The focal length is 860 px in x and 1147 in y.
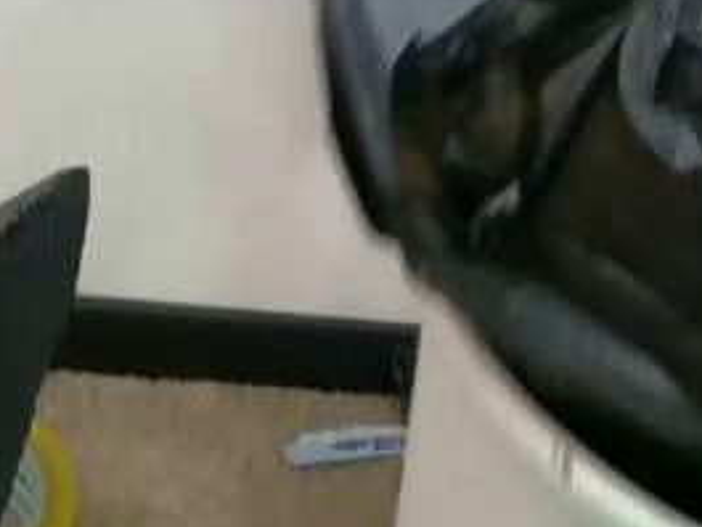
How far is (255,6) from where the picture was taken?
56.0cm

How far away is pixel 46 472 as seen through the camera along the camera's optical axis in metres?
0.538

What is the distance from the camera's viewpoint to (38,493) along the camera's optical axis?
0.527m

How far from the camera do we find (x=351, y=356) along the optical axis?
0.703 meters

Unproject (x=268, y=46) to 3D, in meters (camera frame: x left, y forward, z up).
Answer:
(0.054, 0.576, 0.110)

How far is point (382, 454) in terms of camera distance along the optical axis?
67.7 cm

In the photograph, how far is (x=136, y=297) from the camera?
0.648 meters

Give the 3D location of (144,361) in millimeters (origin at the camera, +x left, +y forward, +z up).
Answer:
(157, 664, -56)

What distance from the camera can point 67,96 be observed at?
1.834ft

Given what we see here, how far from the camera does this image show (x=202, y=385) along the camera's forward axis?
680mm

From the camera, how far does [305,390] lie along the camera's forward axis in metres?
0.705
